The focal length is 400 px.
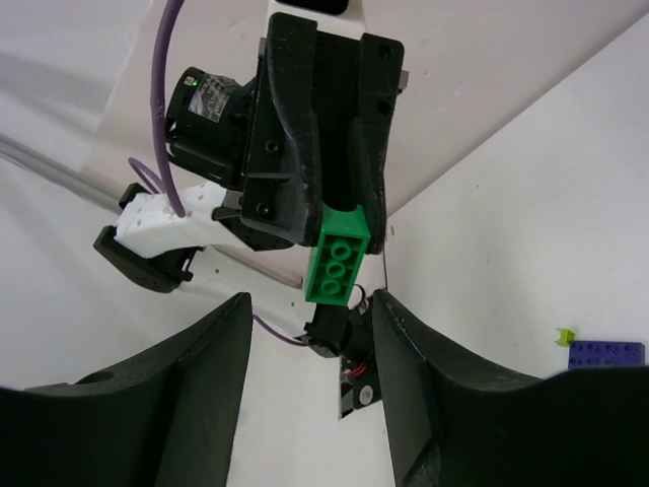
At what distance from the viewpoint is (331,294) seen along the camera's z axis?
14.6 centimetres

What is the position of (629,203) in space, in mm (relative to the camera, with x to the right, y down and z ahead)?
(339, -48, 443)

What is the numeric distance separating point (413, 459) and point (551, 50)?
0.690m

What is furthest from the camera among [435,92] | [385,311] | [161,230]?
[435,92]

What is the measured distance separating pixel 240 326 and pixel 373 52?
14.1 cm

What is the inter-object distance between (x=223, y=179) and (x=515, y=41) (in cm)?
52.6

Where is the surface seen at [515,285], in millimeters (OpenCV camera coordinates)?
(243, 50, 513)

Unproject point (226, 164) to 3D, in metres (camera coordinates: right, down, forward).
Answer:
(-0.068, -0.056, 0.274)

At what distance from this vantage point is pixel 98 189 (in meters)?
0.794

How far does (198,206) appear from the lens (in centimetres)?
37.7

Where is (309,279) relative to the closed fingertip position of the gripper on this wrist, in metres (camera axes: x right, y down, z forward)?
(-0.001, -0.008, -0.008)

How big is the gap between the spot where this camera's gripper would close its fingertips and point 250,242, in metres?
0.226

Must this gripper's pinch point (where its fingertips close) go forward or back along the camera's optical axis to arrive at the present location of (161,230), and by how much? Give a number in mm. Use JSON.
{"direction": "forward", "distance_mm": 269}

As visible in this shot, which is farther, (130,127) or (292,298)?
(130,127)

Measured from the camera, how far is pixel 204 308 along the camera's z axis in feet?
3.744

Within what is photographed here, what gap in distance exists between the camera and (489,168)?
0.656 meters

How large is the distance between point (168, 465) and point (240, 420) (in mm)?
973

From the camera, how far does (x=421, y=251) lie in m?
0.701

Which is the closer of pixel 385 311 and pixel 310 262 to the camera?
pixel 385 311

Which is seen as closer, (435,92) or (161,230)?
(161,230)

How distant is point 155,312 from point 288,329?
27.37 inches

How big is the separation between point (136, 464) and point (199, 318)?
3.814ft

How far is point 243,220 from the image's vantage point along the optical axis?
19.3cm

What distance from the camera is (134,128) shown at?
720mm

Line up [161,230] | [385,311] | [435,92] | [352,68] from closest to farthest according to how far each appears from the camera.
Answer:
1. [385,311]
2. [352,68]
3. [161,230]
4. [435,92]

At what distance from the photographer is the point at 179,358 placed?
0.084 metres

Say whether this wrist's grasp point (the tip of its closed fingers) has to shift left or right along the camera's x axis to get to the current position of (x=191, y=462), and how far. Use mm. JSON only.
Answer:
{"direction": "left", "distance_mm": 22}
